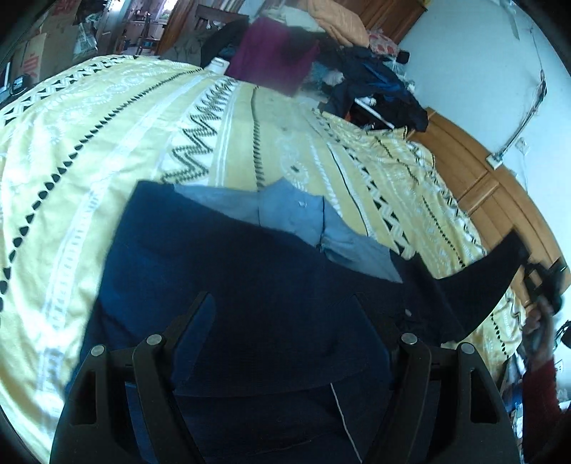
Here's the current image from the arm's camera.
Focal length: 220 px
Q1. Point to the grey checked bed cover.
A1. Not found.

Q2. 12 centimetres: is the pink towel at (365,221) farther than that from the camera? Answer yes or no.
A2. Pink towel not found.

